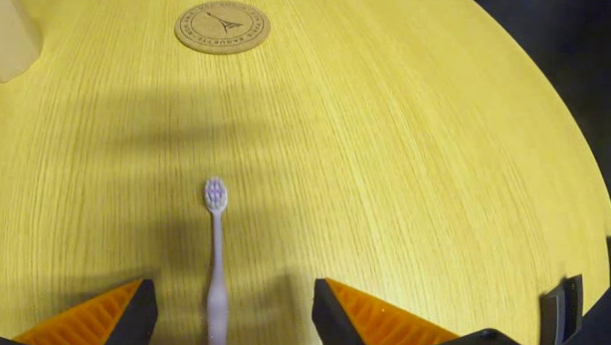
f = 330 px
**Question:** The coaster at x=222, y=26 further away than the pale pink toothbrush at x=215, y=300? Format: JSON
**Answer:** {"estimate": true}

**Question:** What depth would a depth sensor at the camera report for the point at x=375, y=175 in metres? Format: JSON
**Answer:** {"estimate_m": 0.227}

**Question:** distance the point at x=380, y=121 and the pale pink toothbrush at x=215, y=300
Give it in metres. Format: JSON
**Answer:** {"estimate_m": 0.189}

**Question:** I'm checking: the point at x=336, y=92 further than 0.5 m from the camera? Format: JSON
**Answer:** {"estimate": false}

**Question:** Find the distance between the point at x=425, y=36 and the camera. Give it in metres. Format: JSON
**Answer:** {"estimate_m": 0.331}

**Question:** Report the depth value at the point at x=244, y=30. Give it in metres. Format: JSON
**Answer:** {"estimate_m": 0.269}

**Question:** 0.06 m: is the point at x=95, y=312 farther than that from the camera? Format: JSON
**Answer:** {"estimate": true}

